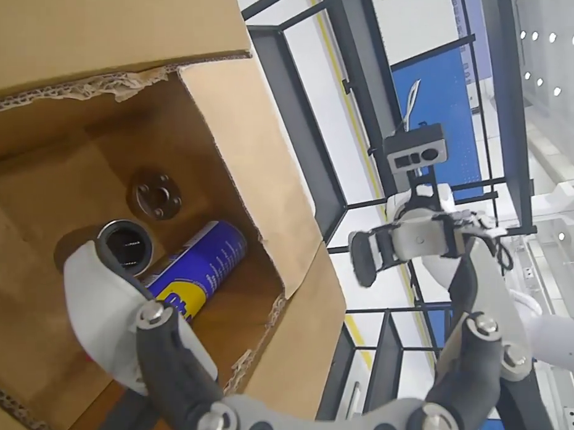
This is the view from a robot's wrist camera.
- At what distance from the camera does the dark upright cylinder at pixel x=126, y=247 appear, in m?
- 0.27 m
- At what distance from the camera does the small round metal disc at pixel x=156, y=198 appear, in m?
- 0.34 m
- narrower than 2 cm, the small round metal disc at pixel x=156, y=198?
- no
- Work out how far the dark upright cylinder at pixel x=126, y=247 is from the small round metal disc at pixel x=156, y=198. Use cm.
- 9 cm
